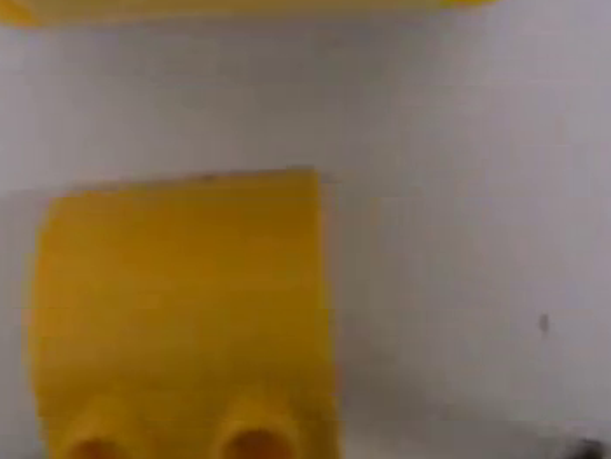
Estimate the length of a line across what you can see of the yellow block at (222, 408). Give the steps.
True size ≈ 3.1 cm
Edge pixels: (39, 425), (335, 399)
Size in pixels = √((335 − 39)² + (425 − 399)²) = 297 px
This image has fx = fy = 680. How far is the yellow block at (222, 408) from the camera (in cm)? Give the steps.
Depth = focal length × true size ÷ size in pixels = 680 × 3.1 ÷ 297 = 7.1 cm
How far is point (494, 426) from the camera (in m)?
0.095
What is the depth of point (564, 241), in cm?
8.6
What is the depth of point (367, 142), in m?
0.083
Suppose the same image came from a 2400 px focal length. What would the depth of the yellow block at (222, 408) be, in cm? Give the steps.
Depth = focal length × true size ÷ size in pixels = 2400 × 3.1 ÷ 297 = 25.1 cm
